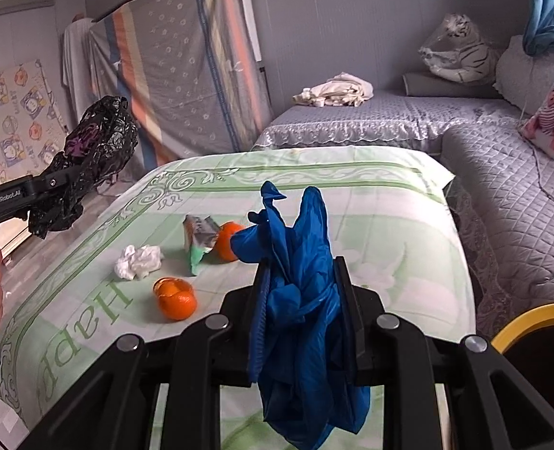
Depth estimate for point (472, 22), please. Report lengths in metres.
around 1.30 metres
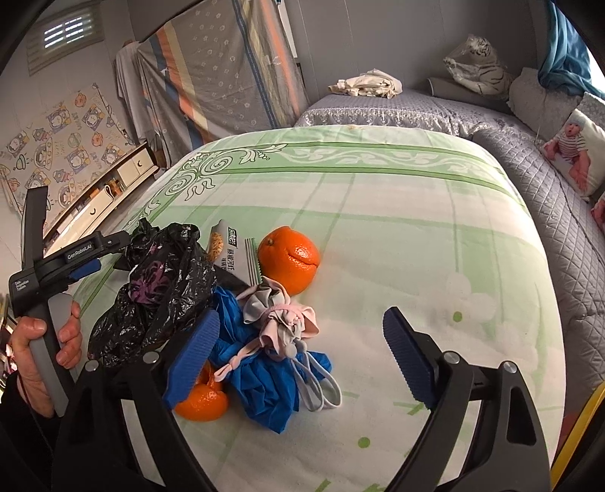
Depth estimate for point (177, 288), please. Report lengths in metres.
around 0.13 metres
